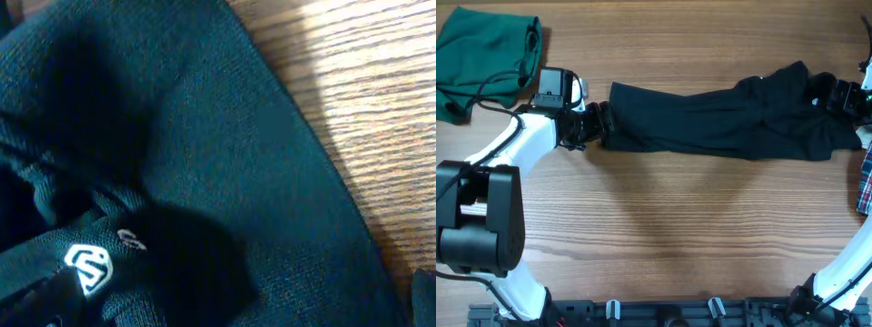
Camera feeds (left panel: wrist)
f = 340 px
lateral offset of the small white logo at 87,267 from the gripper fingers? -> 47 mm left
Side offset from my fingertips to the cloth at 164,161? -> 28 mm left
How far in front of the tool tip does the cloth at 164,161 sit along the gripper's axis, ignoring sideways offset? -> 24 mm
In the gripper frame, where vertically is the cloth at 164,161 compared with the gripper's line of pointing? -> 27 mm up
In the gripper frame, where vertically is the small white logo at 87,267 compared with the gripper's line of pointing? -> 3 mm up
